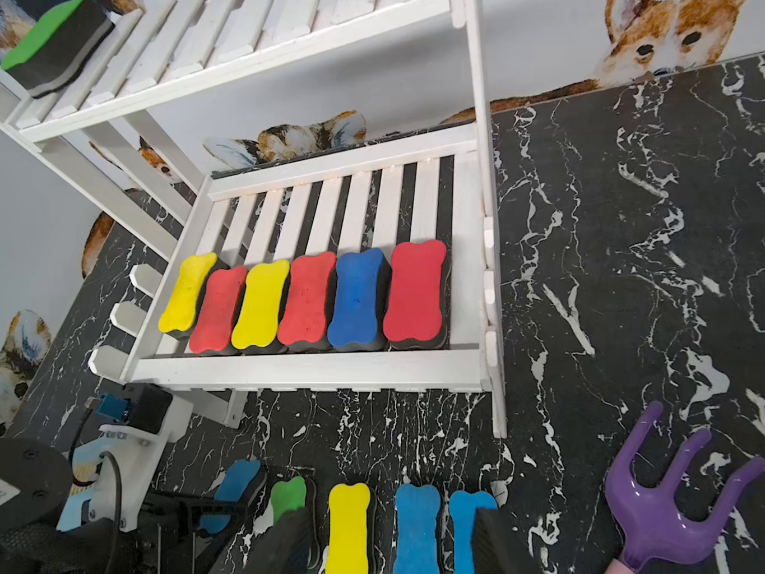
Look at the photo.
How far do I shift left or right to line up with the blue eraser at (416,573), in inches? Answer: 0.7 inches to the right
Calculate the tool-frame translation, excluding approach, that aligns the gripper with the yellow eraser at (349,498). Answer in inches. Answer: 1.5 inches to the left, 7.7 inches down
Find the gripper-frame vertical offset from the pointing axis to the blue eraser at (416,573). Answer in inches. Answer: 8.1 inches down
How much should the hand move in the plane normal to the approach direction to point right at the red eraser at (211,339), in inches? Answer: 5.4 inches to the left, 2.2 inches down
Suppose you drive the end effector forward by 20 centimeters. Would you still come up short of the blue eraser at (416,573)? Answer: no
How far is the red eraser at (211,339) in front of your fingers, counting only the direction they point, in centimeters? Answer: 18.1 centimeters
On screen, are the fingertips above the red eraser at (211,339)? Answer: no
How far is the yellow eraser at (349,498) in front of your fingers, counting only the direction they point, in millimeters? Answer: 166 millimeters
